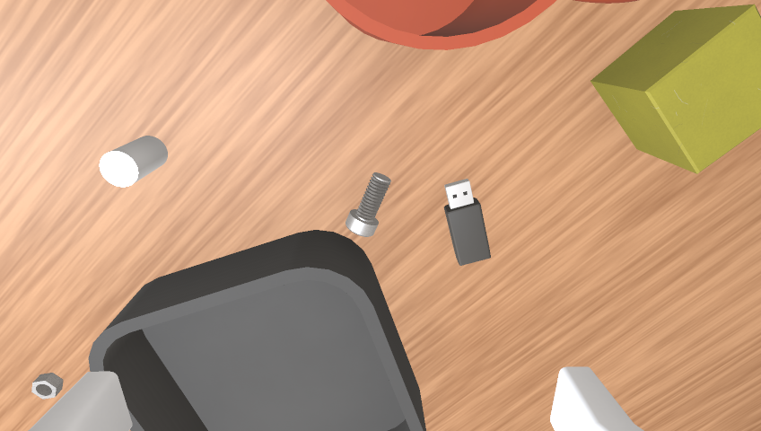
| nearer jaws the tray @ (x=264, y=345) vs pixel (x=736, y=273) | The tray @ (x=264, y=345) |
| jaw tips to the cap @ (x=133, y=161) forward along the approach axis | 9.1 centimetres |
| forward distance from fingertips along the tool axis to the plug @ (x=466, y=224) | 11.5 centimetres |
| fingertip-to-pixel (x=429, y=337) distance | 15.3 centimetres |
